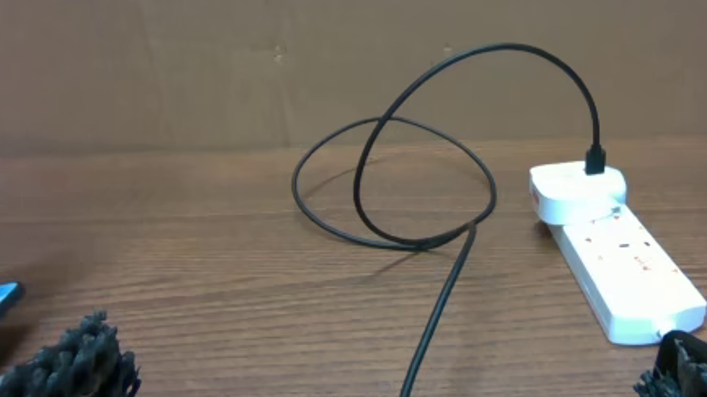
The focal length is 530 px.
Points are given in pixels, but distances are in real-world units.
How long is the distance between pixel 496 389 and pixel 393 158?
32.2 centimetres

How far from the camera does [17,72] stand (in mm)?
660

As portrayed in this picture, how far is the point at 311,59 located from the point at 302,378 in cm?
37.3

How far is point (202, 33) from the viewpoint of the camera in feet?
1.96

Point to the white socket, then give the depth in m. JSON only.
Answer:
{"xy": [624, 270], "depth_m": 0.333}

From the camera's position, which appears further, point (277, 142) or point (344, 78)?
point (277, 142)

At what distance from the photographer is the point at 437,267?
40.7cm

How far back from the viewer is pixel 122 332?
38.9 centimetres

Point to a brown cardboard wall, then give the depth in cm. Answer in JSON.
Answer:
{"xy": [373, 2], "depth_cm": 55.0}

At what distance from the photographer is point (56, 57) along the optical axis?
0.64 meters

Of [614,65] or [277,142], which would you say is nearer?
[614,65]

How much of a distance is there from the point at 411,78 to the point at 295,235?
233mm

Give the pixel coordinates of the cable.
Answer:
(442,298)

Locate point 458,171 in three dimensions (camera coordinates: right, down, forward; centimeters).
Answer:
(10.9, -2.8, 53.9)

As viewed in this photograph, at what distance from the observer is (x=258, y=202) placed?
1.744 ft

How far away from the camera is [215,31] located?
59.5 centimetres

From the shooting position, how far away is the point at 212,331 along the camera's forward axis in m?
0.38

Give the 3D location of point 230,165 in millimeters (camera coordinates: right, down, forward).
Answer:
(-139, -39, 618)

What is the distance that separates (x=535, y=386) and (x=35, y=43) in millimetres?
648

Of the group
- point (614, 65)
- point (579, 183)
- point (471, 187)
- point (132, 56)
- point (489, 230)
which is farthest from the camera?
point (132, 56)
